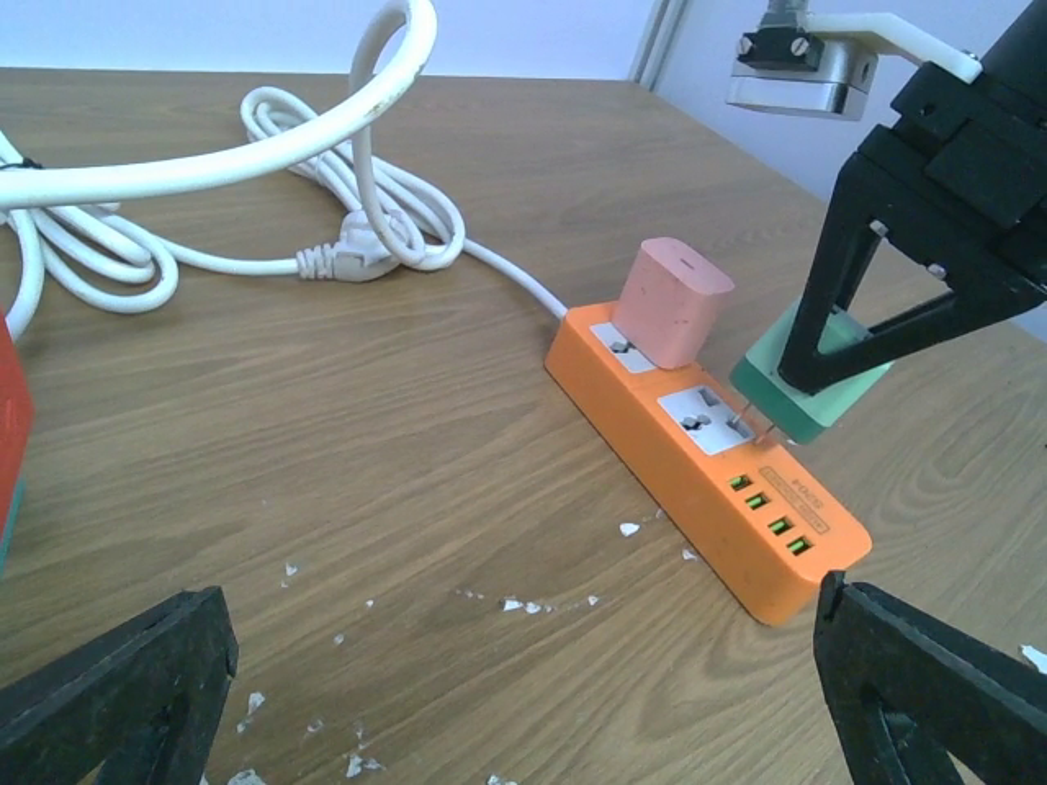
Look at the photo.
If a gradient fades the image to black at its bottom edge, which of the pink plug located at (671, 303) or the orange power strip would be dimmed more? the orange power strip
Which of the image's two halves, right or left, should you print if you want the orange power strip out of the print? left
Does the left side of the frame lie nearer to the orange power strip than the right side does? no
